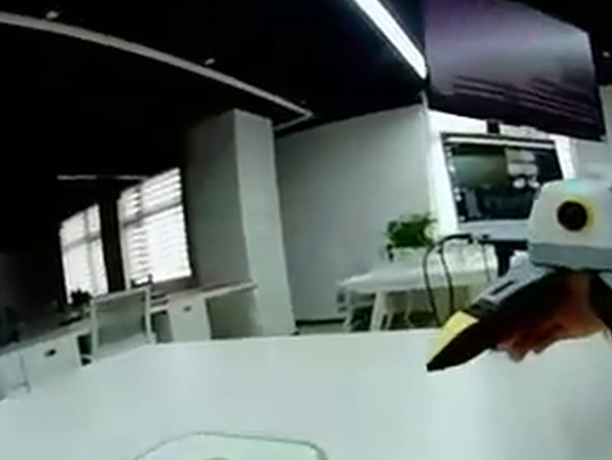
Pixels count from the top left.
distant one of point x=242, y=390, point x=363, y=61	point x=363, y=61
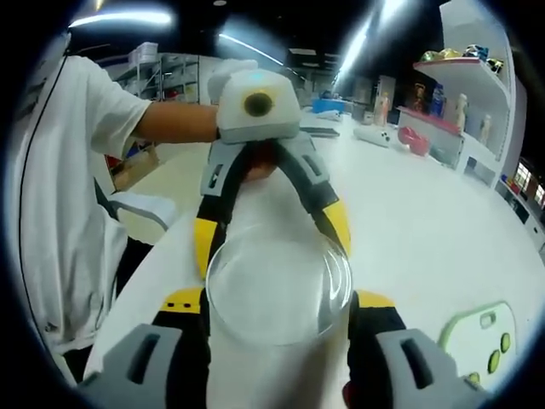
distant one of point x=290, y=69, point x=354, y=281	point x=290, y=69
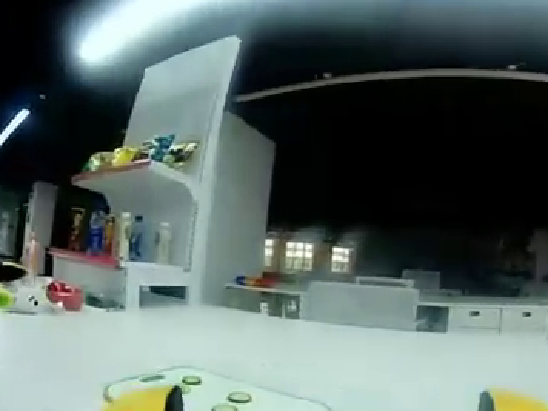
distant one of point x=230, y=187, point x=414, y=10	point x=230, y=187
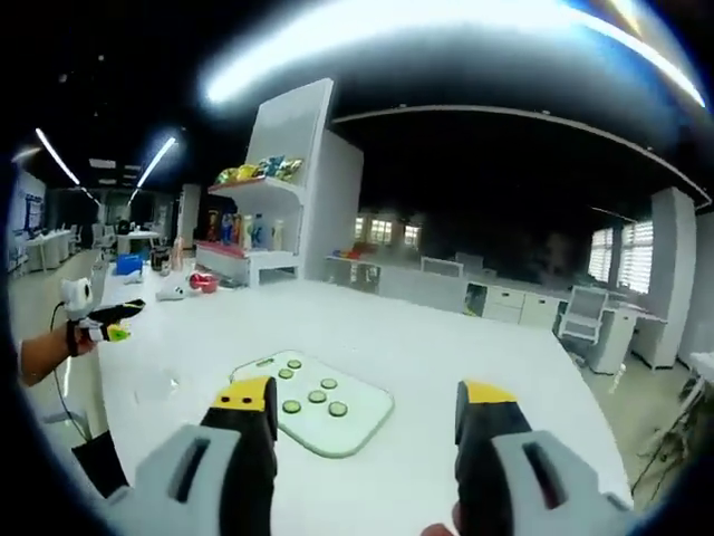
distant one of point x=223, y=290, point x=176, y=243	point x=176, y=243
